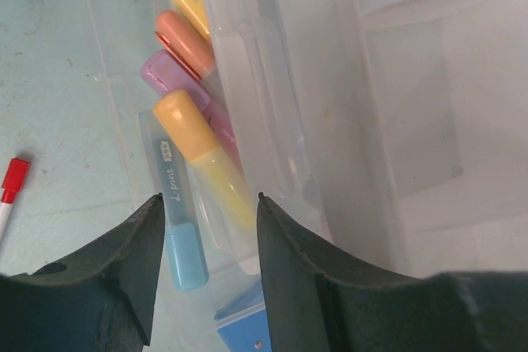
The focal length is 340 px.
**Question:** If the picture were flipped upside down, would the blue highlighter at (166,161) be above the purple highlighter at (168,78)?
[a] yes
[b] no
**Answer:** [a]

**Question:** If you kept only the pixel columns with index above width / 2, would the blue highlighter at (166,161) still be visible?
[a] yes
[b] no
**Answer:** [b]

